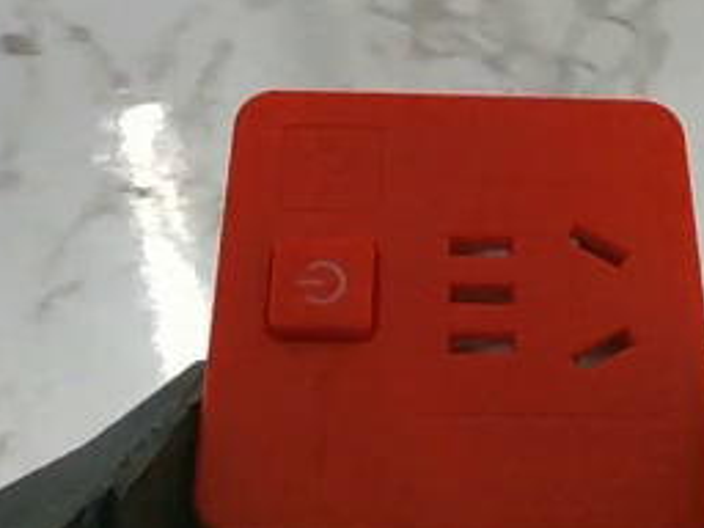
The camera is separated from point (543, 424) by 11.8 centimetres.
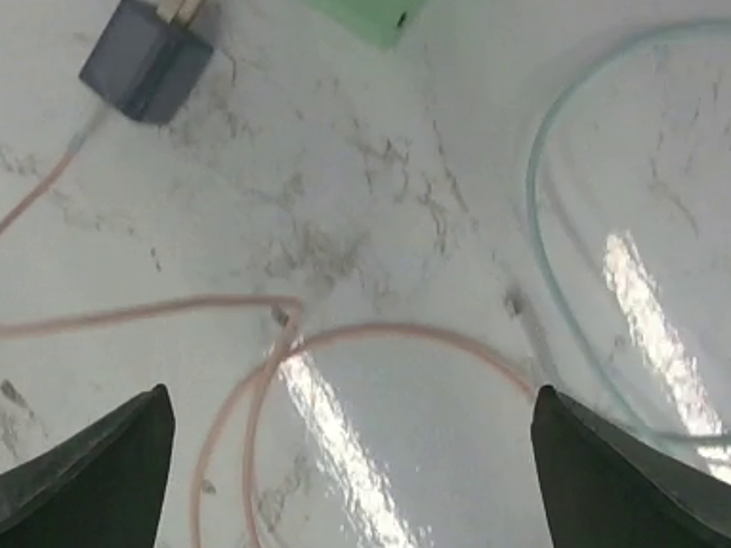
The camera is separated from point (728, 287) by 25.0 centimetres.
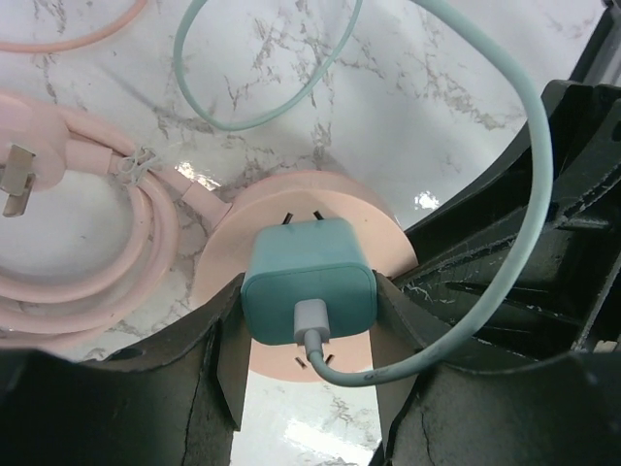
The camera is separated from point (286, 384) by 22.8 centimetres.
